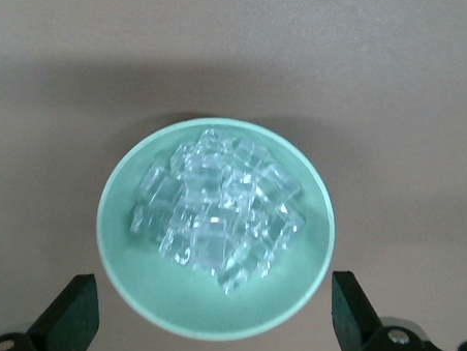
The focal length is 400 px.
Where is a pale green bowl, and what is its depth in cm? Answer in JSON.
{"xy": [180, 298], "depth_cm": 25.5}
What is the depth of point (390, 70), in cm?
25.7
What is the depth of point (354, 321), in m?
0.115
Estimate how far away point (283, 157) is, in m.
0.225
